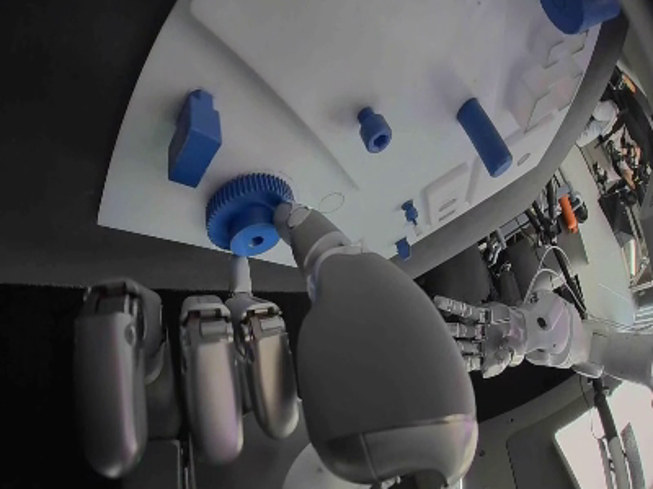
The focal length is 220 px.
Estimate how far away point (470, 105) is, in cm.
8.8
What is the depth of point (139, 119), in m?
0.07
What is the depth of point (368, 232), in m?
0.24
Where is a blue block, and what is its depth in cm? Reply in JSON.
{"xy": [195, 137], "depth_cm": 6.2}
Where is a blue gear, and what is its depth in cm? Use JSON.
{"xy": [250, 209], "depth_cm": 12.4}
